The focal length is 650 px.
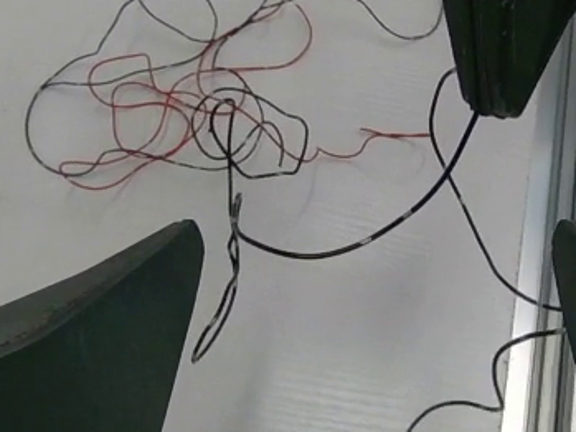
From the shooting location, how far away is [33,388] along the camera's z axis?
8.8 centimetres

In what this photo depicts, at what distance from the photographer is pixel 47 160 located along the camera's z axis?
44.8 centimetres

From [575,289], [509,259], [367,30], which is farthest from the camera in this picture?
[367,30]

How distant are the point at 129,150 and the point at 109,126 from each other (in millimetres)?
25

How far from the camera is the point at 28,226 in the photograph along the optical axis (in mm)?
432

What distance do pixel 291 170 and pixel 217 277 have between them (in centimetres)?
8.4

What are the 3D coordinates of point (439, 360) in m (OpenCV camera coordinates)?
(0.088, 0.086, 0.385)

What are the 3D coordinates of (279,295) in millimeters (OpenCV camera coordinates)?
(-7, 48, 403)

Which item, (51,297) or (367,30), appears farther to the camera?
(367,30)

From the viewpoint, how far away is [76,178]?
0.442m

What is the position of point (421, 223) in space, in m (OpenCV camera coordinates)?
(0.083, 0.005, 0.414)

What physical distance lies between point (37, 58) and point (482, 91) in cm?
41.4

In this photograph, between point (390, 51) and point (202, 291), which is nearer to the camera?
point (202, 291)

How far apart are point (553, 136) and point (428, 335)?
0.552ft

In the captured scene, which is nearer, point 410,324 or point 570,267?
point 570,267

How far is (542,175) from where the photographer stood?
0.423 meters

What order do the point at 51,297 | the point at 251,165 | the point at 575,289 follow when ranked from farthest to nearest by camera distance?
the point at 251,165, the point at 575,289, the point at 51,297

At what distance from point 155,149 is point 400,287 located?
0.612 ft

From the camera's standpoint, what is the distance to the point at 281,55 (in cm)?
46.7

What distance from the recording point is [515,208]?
1.361 ft

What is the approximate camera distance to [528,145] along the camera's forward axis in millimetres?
431

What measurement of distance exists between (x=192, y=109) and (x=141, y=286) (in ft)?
1.144

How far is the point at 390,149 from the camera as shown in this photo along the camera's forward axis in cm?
43.3
